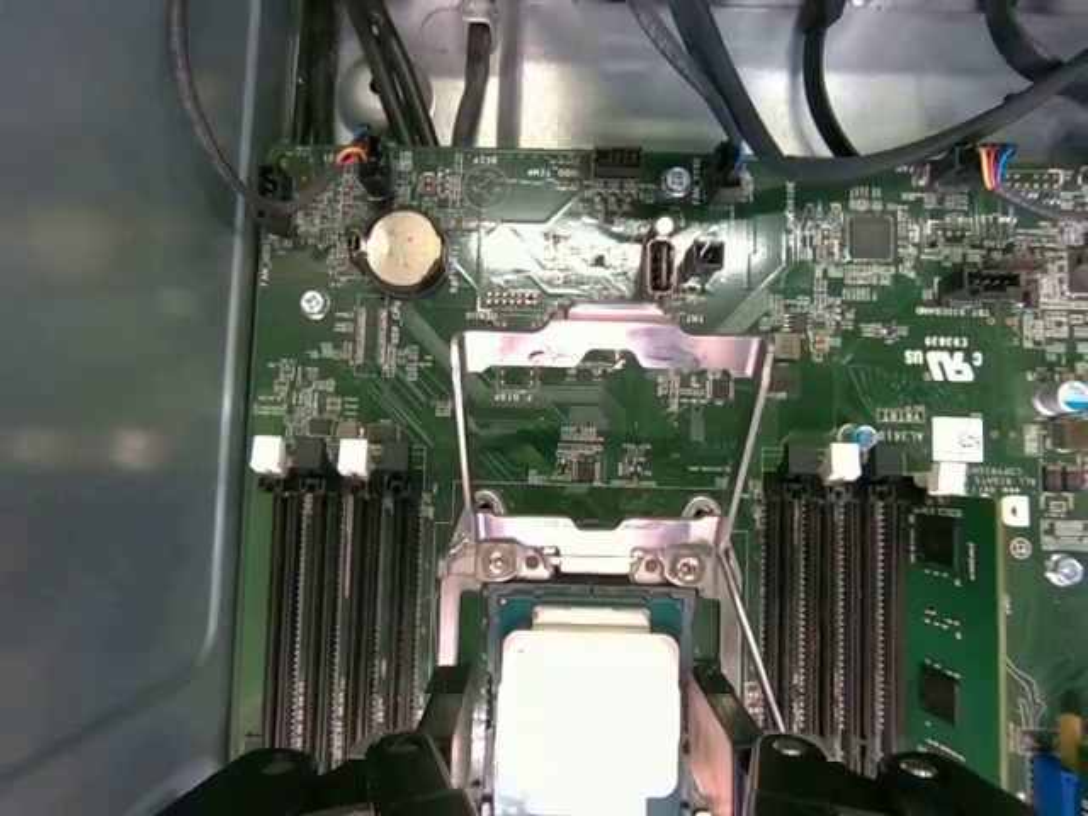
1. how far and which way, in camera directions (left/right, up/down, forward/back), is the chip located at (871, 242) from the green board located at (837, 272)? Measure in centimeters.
right by 0.9 cm; up by 0.8 cm; back by 0.0 cm
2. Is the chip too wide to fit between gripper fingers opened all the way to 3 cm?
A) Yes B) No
B
